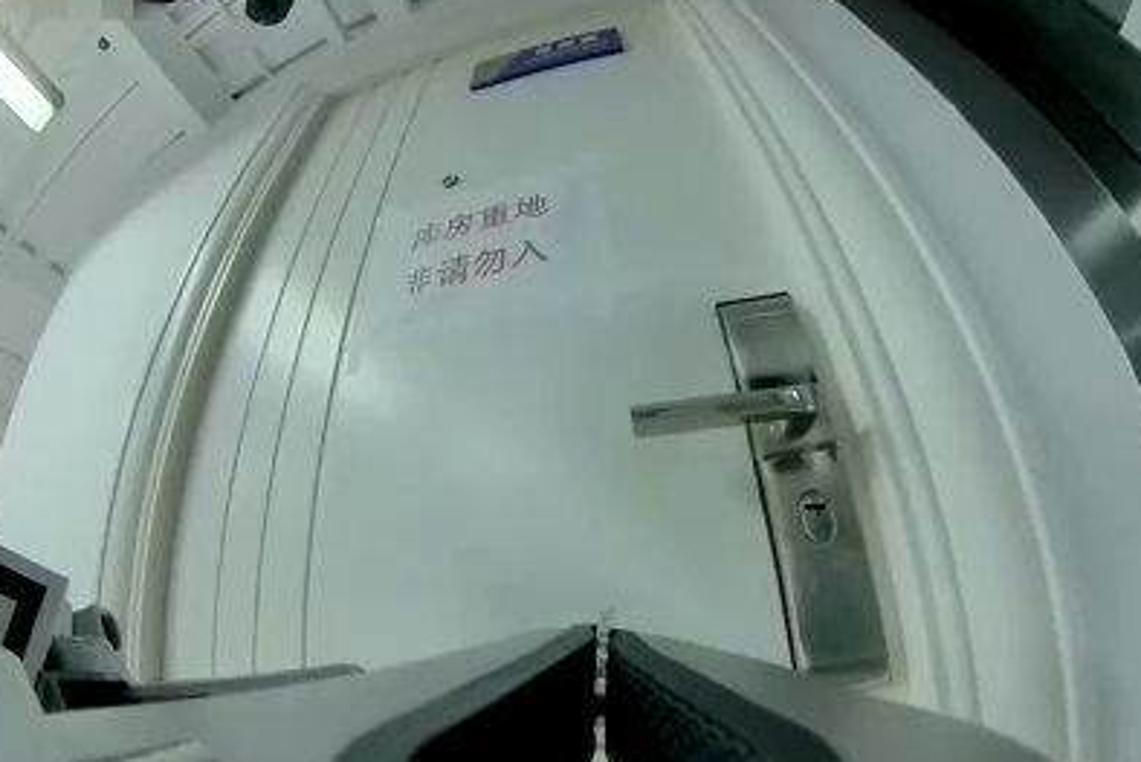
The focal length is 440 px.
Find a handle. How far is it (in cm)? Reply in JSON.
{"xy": [725, 412], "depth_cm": 29.4}
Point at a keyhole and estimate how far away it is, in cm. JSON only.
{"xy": [818, 528], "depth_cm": 30.5}
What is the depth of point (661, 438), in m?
0.365
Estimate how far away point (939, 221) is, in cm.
34.6
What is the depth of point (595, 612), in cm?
31.8
